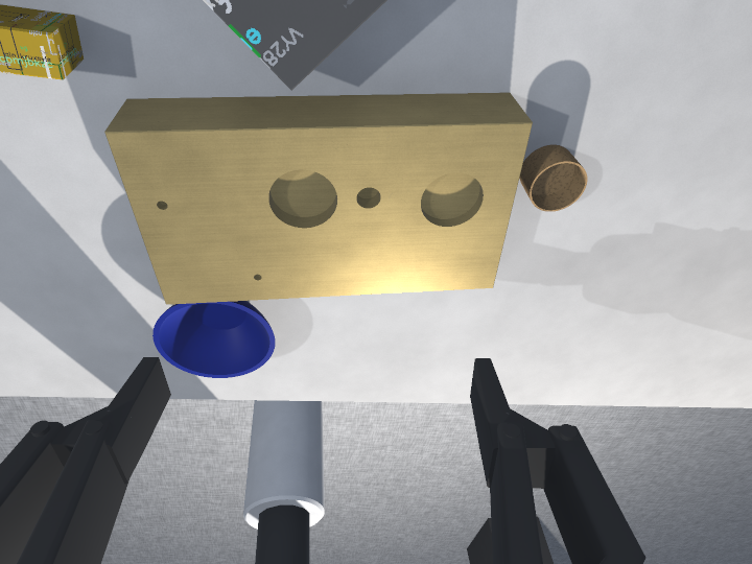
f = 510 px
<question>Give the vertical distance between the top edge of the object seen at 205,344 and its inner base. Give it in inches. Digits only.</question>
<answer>1</answer>
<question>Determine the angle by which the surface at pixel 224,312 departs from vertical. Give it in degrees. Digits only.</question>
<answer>90</answer>
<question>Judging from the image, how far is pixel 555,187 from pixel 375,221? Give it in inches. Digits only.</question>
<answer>5</answer>
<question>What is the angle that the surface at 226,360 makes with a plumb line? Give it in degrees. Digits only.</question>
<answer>31</answer>
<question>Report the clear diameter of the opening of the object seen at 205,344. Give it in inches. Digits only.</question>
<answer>3</answer>
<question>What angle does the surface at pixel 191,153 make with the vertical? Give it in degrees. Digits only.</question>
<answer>90</answer>
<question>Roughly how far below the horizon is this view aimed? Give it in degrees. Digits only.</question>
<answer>48</answer>
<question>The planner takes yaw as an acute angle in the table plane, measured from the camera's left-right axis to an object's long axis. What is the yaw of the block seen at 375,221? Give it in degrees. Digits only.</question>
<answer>1</answer>
